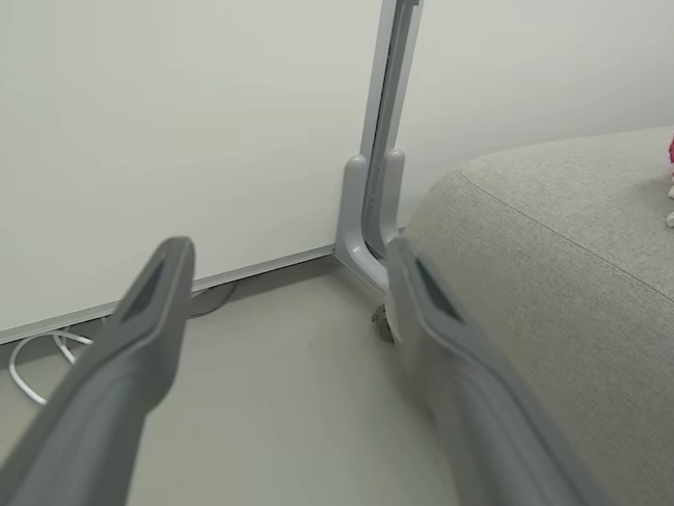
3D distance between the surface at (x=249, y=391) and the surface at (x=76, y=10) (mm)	502
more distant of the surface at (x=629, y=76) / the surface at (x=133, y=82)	surface at (x=629, y=76)
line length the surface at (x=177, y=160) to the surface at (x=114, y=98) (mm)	110
